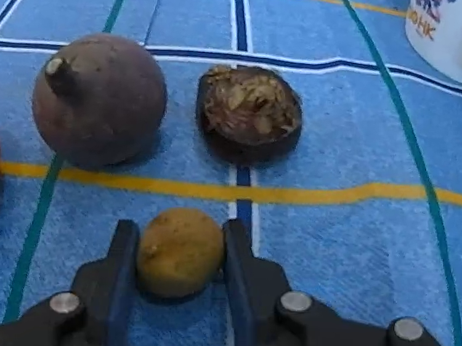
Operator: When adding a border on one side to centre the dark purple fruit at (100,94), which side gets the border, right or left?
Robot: Left.
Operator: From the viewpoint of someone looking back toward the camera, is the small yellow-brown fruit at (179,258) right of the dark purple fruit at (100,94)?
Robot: No.
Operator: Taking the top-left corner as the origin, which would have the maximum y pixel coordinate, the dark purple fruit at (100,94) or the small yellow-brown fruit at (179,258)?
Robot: The small yellow-brown fruit.
